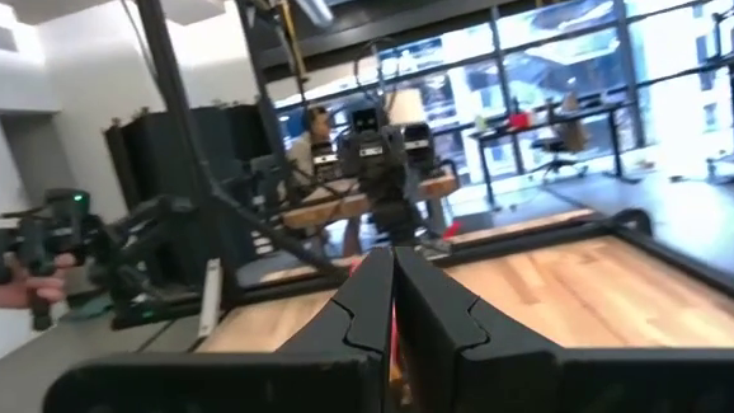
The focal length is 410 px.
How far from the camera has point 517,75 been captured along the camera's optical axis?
4302 millimetres

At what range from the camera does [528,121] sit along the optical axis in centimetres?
409.5

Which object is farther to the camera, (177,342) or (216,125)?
(216,125)

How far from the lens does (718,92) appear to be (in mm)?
3735

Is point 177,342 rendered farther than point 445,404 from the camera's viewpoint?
Yes

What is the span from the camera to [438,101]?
443.5 centimetres

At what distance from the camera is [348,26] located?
4332 mm

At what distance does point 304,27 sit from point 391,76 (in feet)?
3.532

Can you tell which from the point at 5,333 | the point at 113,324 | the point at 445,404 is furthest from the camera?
the point at 5,333

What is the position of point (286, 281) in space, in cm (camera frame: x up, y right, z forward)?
(-15.3, -16.6, 84.8)

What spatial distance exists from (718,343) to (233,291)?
0.738 metres

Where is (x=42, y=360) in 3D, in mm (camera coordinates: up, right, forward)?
(-1198, -2529, 3162)

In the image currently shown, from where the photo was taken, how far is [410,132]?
628 millimetres

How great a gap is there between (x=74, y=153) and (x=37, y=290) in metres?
3.928

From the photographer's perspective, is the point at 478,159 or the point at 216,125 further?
the point at 478,159

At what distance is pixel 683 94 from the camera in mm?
3976

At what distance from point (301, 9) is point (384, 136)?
12.769 ft

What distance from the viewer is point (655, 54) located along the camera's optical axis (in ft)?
13.146

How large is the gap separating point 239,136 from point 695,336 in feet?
11.730

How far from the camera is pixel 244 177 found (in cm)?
244.0

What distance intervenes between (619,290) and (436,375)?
0.585 meters

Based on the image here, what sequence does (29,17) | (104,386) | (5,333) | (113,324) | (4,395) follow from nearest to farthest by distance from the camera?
(104,386) < (113,324) < (4,395) < (5,333) < (29,17)

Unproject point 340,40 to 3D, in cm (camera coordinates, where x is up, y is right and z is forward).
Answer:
(177.2, -27.8, 436.2)
